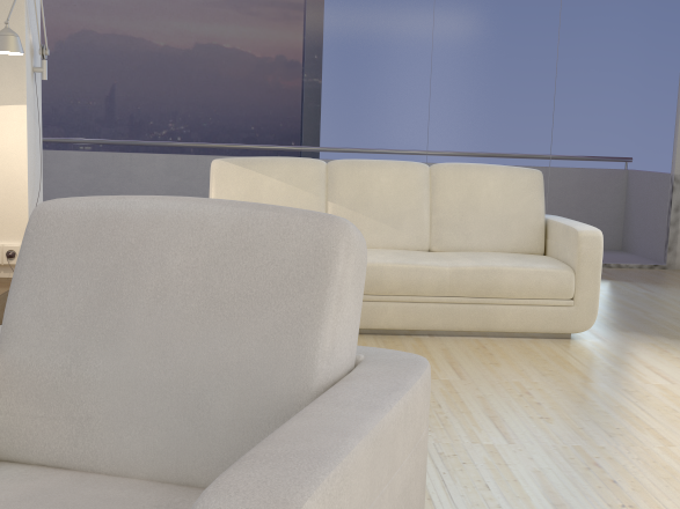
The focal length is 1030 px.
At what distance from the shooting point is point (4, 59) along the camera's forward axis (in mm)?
5441

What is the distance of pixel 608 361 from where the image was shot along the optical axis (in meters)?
4.71

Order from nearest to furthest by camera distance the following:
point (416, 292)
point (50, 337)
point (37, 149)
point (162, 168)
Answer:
point (50, 337) → point (416, 292) → point (37, 149) → point (162, 168)

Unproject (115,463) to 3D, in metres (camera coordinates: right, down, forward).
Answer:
(-0.39, 0.36, 1.75)

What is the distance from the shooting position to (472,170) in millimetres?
5755

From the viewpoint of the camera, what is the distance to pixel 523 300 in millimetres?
5167

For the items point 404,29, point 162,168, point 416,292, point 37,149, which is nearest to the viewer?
point 416,292

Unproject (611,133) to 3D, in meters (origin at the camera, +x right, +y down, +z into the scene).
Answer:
(2.17, -0.97, 8.30)

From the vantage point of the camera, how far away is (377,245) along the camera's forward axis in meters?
5.63

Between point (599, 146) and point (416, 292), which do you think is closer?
point (416, 292)

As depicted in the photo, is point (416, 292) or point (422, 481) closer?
point (422, 481)

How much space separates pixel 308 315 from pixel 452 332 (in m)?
3.56

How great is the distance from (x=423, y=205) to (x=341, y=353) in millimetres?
3993

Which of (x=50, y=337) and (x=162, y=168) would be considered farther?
(x=162, y=168)

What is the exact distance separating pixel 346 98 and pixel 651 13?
2.49 metres

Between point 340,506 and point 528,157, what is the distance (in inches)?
285

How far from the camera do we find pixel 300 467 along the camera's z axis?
1.24 meters

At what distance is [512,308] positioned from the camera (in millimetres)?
5170

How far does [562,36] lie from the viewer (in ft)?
26.9

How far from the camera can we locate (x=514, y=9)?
26.7ft

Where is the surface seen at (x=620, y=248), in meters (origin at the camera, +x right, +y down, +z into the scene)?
(2.29, -0.05, 8.41)

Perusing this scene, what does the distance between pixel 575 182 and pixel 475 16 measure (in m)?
1.54

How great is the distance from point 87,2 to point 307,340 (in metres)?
11.8
